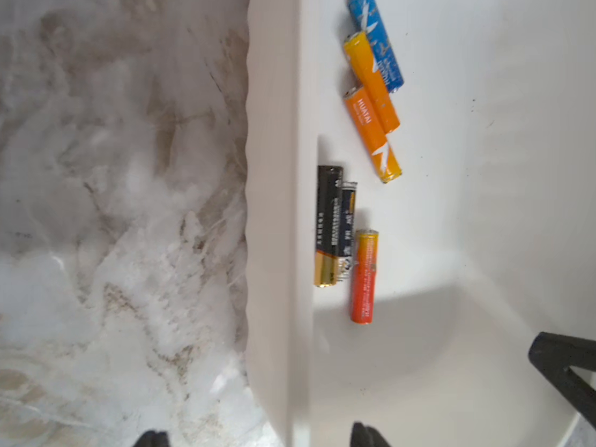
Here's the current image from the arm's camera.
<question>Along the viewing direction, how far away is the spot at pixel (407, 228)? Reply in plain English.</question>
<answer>The range from the camera to the spot at pixel (407, 228) is 21.0 centimeters.</answer>
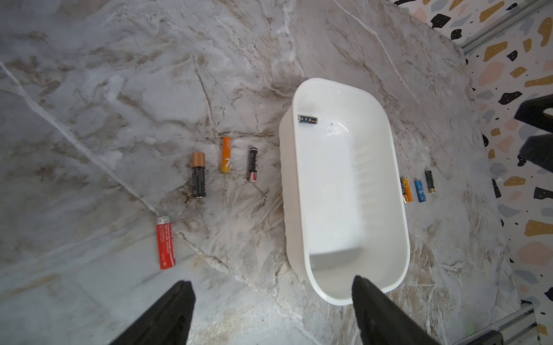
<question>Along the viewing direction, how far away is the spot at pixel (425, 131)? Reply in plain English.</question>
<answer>The range from the camera to the spot at pixel (425, 131) is 44.4 centimeters.</answer>
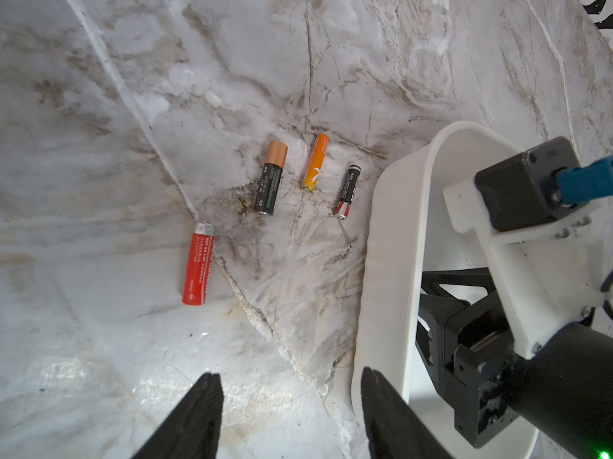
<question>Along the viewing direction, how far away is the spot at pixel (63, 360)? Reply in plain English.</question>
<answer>The range from the camera to the spot at pixel (63, 360) is 13.1 centimeters.</answer>
